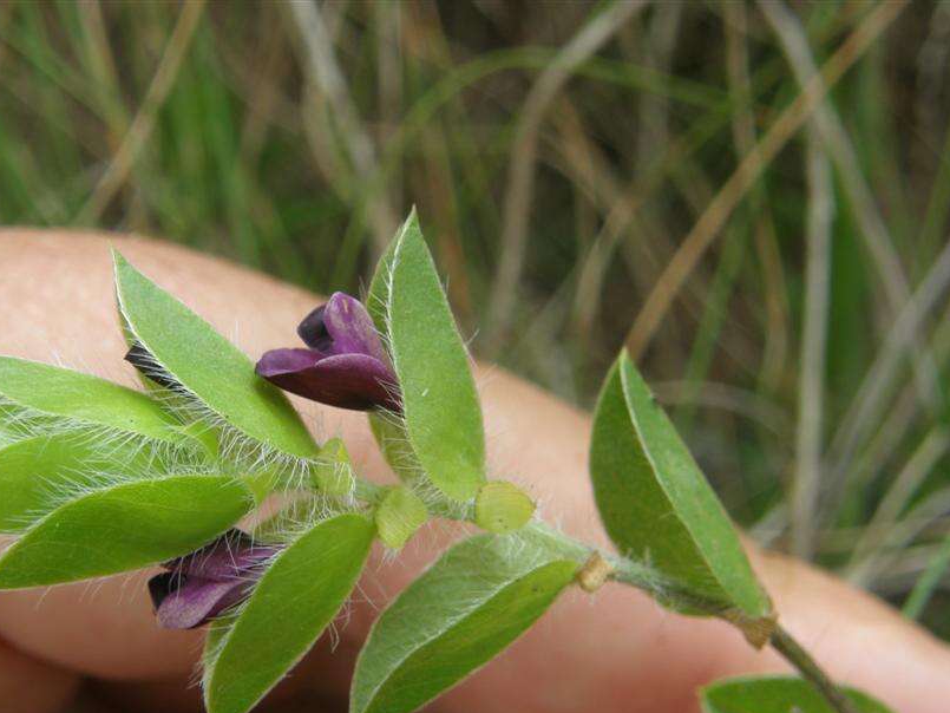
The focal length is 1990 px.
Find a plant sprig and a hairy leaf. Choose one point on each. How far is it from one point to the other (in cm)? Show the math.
Plant sprig: pixel (333, 517), depth ≈ 9.6 cm
Hairy leaf: pixel (431, 365), depth ≈ 9.8 cm
Difference across the image ≈ 0.9 cm
Depth difference = 9.8 − 9.6 = 0.2 cm
Total distance = √(difference across the image² + depth difference²) = √(0.9² + 0.2²) = 0.9 cm
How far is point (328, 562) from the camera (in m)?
0.098
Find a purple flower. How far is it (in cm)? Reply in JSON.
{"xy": [336, 359], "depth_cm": 9.6}
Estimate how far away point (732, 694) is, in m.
0.119
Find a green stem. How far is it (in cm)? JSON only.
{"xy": [696, 606], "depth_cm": 10.8}
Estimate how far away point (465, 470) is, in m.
0.101
